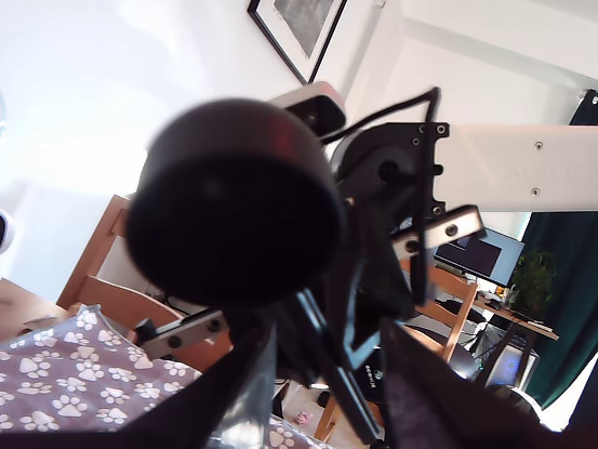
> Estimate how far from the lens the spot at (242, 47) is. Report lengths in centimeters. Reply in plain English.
The estimated depth of the spot at (242, 47) from the camera is 158.3cm.
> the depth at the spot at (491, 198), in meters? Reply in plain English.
The camera sees the spot at (491, 198) at a depth of 0.293m.
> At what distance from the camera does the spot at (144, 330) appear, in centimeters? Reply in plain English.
From the lens, the spot at (144, 330) is about 23.8cm away.
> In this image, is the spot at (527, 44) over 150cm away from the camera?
yes
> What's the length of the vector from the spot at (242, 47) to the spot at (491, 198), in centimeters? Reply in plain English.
The spot at (491, 198) lies at a distance from the spot at (242, 47) of about 143.4cm.
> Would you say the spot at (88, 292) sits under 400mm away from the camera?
no
